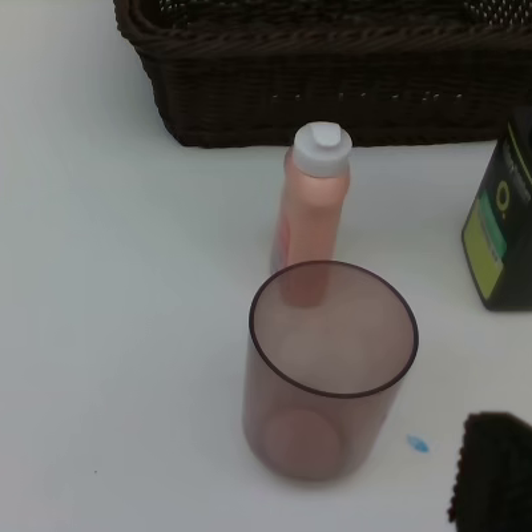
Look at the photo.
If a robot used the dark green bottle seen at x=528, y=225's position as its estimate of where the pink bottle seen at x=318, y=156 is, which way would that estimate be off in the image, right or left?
Right.
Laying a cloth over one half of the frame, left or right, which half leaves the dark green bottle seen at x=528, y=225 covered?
Right.
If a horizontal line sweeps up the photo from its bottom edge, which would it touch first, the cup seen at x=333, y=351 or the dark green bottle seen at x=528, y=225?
The cup.
